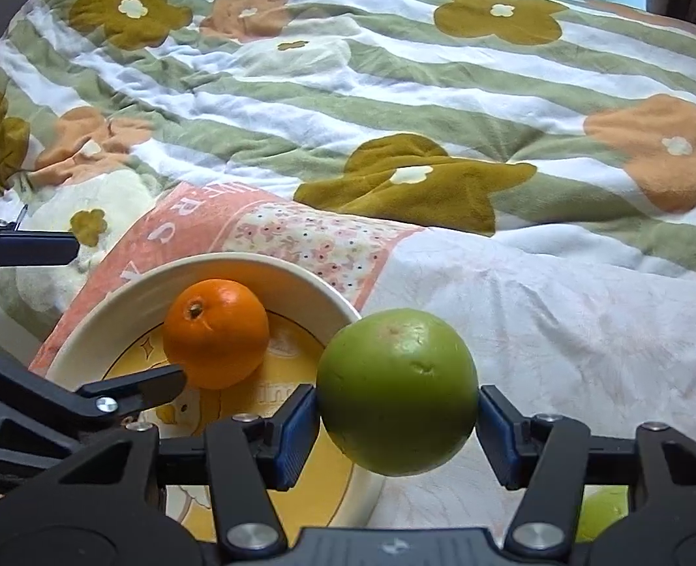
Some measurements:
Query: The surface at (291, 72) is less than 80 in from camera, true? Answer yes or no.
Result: Yes.
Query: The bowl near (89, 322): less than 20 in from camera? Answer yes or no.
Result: Yes.
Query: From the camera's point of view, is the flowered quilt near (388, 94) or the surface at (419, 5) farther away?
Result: The surface at (419, 5).
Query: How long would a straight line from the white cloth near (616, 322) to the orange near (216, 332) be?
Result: Approx. 8.4 in.
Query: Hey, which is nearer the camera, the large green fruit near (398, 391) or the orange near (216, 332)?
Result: The large green fruit.
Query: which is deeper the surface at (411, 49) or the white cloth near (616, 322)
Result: The surface at (411, 49).
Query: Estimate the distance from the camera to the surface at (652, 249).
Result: Approx. 19.6 in.
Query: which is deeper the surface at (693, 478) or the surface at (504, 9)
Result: The surface at (504, 9).
